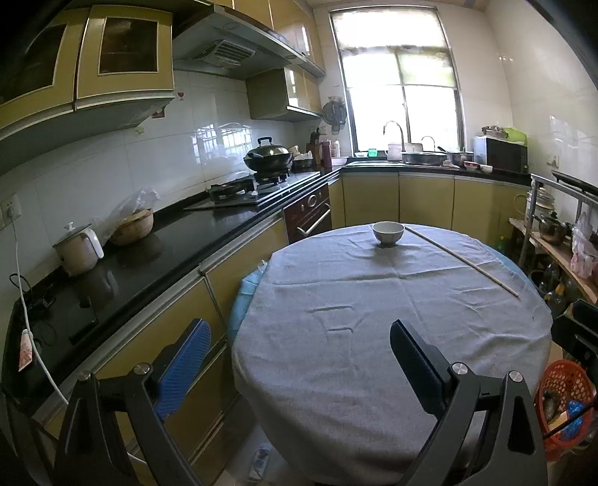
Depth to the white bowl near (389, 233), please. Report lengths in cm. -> 70.7 centimetres
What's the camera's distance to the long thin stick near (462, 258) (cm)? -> 59.2 centimetres
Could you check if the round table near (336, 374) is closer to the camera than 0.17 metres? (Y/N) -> N
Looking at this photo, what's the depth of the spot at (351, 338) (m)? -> 0.424 metres
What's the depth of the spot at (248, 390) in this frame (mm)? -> 360 millimetres
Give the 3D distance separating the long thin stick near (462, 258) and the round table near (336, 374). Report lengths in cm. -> 54.5 centimetres
